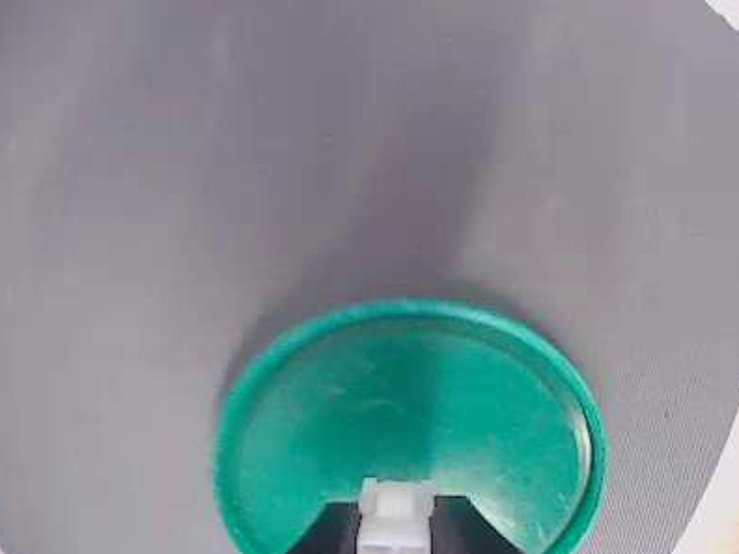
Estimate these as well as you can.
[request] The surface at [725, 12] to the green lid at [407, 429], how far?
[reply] 151 mm
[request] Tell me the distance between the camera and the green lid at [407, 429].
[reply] 102 mm
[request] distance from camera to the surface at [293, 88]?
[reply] 110 mm
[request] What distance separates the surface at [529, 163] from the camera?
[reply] 106 mm
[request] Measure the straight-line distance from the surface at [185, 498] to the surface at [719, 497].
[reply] 146 mm
